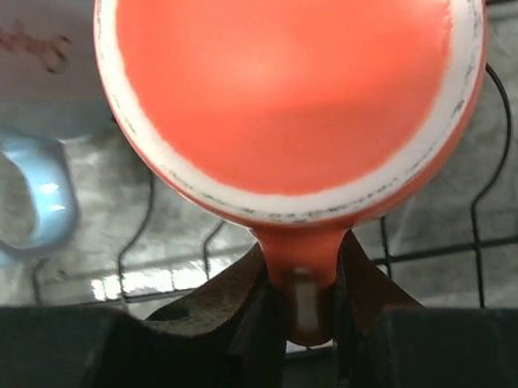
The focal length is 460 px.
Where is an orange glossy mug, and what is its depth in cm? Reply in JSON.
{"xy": [289, 46], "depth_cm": 6.6}
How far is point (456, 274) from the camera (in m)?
0.205
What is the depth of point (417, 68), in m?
0.065
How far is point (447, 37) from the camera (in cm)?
6.4
